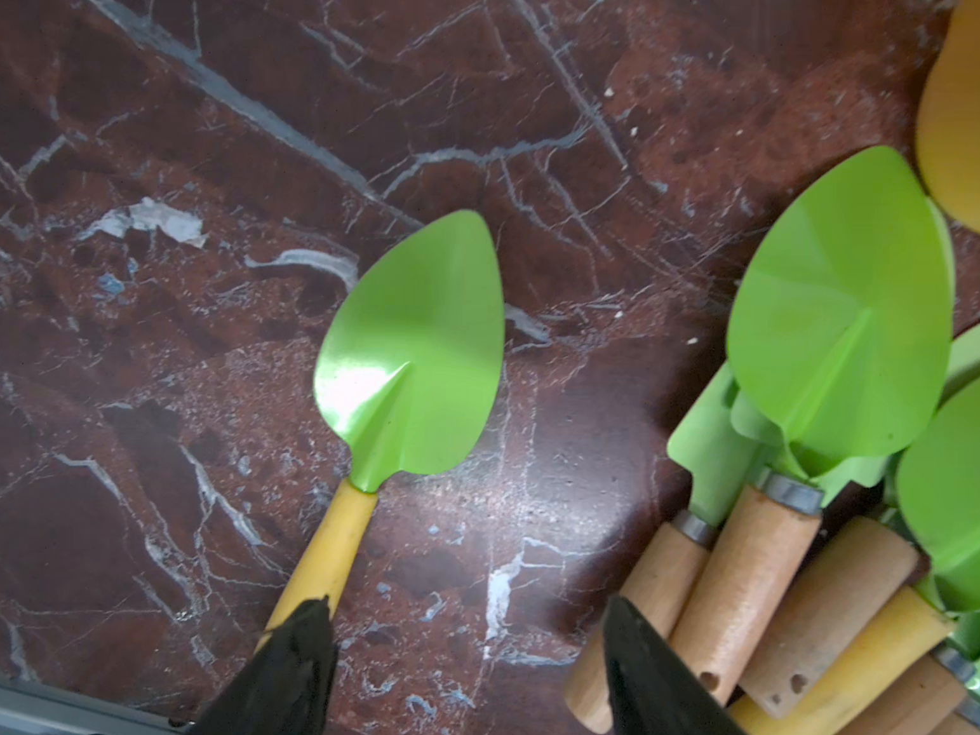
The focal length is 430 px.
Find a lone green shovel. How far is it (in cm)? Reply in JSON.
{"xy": [418, 357], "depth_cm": 17.4}
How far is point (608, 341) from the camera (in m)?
0.173
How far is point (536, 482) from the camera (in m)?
0.187
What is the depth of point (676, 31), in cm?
14.9
